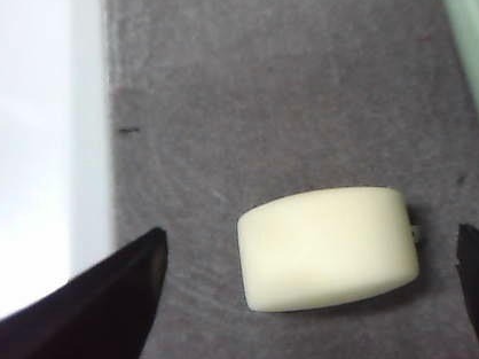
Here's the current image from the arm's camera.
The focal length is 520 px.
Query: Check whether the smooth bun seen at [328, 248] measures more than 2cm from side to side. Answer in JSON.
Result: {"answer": true}
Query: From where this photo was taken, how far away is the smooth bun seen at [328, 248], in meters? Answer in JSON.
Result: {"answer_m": 0.165}
